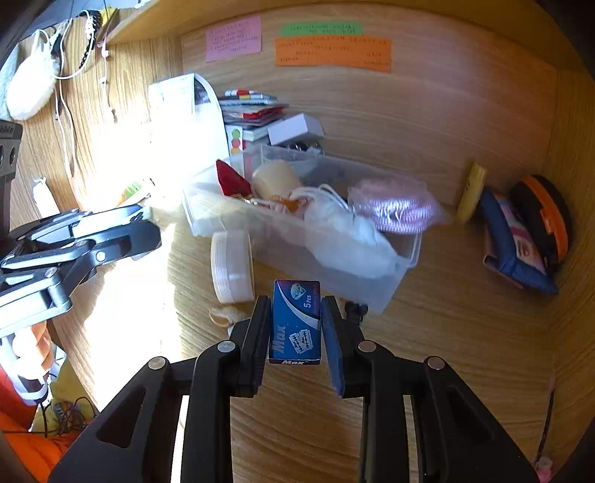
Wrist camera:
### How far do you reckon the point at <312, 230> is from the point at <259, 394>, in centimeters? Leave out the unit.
13.3

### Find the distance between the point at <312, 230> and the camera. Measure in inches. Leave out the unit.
6.9

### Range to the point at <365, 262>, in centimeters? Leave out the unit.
16.8

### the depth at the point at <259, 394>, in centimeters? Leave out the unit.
14.3

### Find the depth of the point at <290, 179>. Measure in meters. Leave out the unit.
0.271

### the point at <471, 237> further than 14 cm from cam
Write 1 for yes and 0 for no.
1

